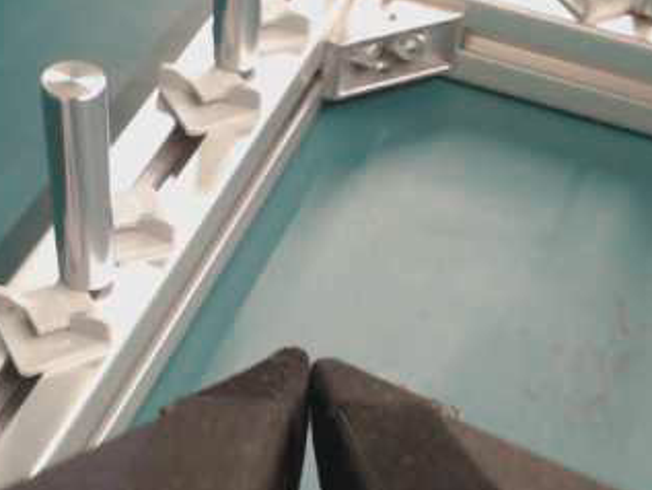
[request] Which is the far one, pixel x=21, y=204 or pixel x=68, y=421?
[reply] Pixel x=21, y=204
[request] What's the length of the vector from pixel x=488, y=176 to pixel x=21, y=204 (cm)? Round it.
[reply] Around 12 cm
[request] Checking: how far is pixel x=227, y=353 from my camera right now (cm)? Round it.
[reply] Around 30 cm
